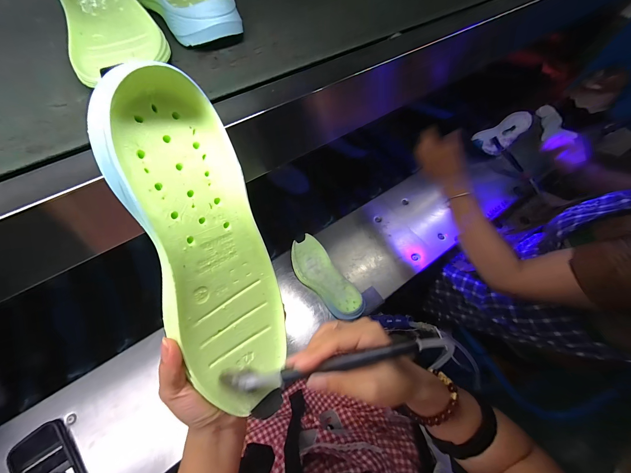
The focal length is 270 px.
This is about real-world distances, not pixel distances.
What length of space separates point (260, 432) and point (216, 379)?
37.1cm

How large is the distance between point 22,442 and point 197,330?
22.20 inches

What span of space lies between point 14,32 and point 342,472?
754 millimetres

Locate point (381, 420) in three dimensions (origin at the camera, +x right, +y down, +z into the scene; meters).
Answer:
(0.117, 0.329, 0.474)

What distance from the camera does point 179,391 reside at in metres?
0.22

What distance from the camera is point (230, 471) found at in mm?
249

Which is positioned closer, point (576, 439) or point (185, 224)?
point (185, 224)

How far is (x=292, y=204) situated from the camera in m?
0.77

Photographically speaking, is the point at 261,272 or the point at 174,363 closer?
the point at 174,363

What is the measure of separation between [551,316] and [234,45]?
82.0 cm

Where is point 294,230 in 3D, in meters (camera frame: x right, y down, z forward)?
(-0.062, -0.016, 0.766)

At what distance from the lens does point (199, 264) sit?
22.4cm

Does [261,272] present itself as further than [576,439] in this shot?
No

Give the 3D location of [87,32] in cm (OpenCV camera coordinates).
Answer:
(-28.2, -25.2, 32.7)

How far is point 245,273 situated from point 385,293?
0.46 meters

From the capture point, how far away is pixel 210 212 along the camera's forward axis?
0.23 meters

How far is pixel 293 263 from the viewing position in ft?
2.07

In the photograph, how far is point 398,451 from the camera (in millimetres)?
428

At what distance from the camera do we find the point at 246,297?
0.26 meters

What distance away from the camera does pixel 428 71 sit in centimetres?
73.7

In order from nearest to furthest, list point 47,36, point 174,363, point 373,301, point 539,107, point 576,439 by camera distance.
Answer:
point 174,363, point 47,36, point 373,301, point 576,439, point 539,107

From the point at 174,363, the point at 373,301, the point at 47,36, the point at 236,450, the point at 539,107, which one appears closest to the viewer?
the point at 174,363

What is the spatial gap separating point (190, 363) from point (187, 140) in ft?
0.59
